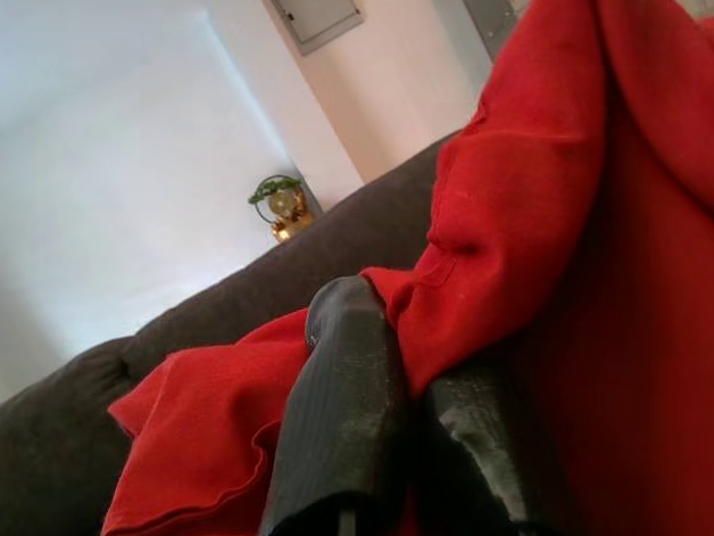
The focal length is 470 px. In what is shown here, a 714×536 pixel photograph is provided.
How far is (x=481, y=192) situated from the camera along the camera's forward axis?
2.61 inches

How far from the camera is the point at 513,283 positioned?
6.0cm

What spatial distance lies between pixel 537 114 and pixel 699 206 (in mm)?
29

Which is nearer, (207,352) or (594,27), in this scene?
(594,27)

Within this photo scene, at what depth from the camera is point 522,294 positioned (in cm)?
6.1

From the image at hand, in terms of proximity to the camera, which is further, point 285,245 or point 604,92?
point 285,245

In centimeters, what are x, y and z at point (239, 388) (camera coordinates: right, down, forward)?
(-2.3, 2.3, 8.9)

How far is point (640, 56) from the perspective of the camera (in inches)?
2.93

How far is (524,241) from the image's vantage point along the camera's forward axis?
0.06 m

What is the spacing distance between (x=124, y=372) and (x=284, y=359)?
655mm

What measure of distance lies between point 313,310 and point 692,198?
0.209ft

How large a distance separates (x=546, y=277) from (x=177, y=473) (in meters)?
0.07

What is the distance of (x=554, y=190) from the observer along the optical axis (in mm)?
65

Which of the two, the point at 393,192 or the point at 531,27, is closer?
the point at 531,27

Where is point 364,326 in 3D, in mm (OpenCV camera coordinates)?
(1, 8, 64)

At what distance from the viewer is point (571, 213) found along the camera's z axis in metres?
0.06

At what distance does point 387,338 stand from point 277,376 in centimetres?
3.7

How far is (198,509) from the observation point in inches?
3.00

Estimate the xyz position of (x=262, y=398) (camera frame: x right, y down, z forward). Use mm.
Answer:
(-18, 25, 89)

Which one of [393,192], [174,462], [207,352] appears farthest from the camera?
[393,192]

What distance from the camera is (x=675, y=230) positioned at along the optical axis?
0.07 m

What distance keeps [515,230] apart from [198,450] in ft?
0.22

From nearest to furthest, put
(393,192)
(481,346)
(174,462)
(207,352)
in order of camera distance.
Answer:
1. (481,346)
2. (174,462)
3. (207,352)
4. (393,192)
